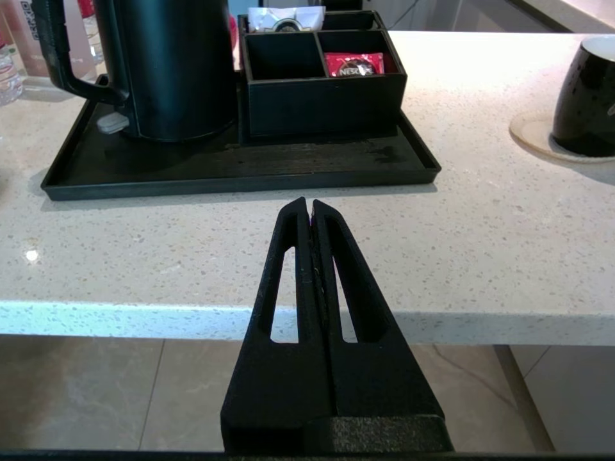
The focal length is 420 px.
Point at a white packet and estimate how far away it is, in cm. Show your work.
Location: (285, 19)
Endpoints: (247, 20), (323, 18)
Span in pixels = √((323 - 247)² + (20 - 18)²) = 76 px
Physical span ≈ 8.8 cm
Distance = focal length × physical span / span in pixels = 420 × 8.8 / 76 = 48.6 cm
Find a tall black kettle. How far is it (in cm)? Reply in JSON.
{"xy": [170, 70], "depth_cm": 38.3}
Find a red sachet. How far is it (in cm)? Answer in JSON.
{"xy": [355, 63], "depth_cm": 47.1}
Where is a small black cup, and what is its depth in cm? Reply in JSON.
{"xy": [605, 95], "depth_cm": 38.0}
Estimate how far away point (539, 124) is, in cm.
47.3
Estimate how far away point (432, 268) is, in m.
0.315
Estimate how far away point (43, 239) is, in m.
0.335
